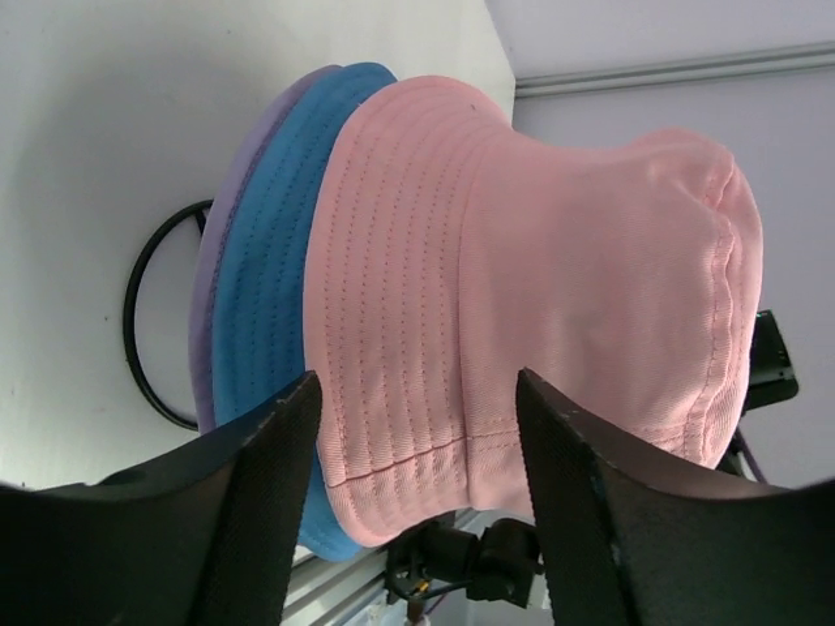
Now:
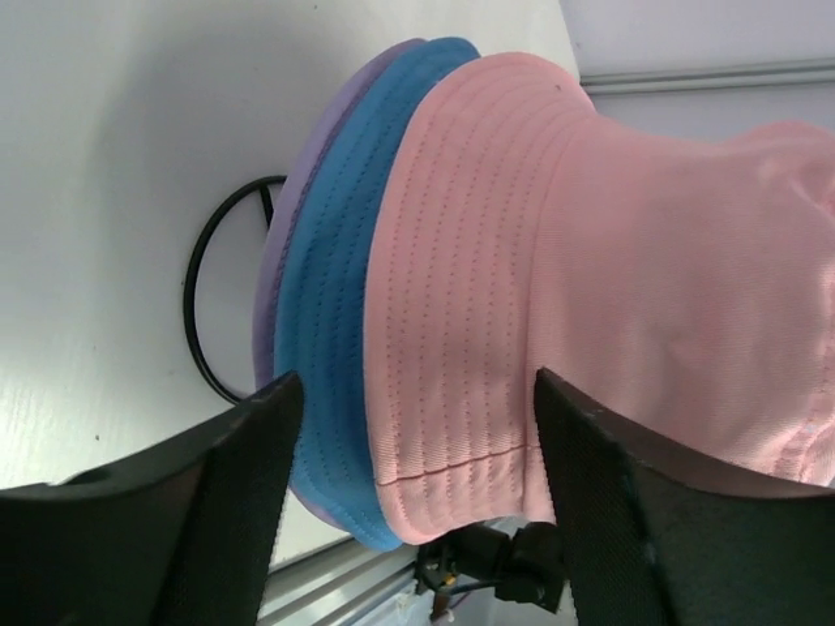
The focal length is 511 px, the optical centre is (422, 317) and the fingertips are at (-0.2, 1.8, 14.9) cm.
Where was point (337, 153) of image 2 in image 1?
[261, 176]
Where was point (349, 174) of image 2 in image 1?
[273, 196]
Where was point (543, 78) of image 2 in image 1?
[458, 98]
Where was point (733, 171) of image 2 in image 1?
[627, 174]
